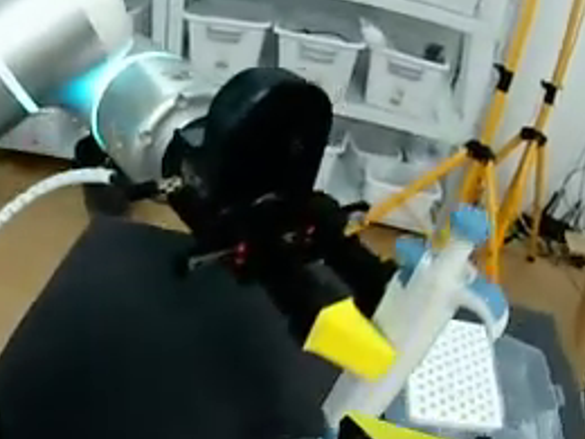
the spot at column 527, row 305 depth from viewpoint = 187.0 centimetres
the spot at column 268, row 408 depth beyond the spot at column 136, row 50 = 9.2 centimetres
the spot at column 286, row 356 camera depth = 48.9 centimetres
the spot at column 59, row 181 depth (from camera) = 28.6 centimetres
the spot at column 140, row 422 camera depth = 39.2 centimetres
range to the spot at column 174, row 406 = 41.4 centimetres
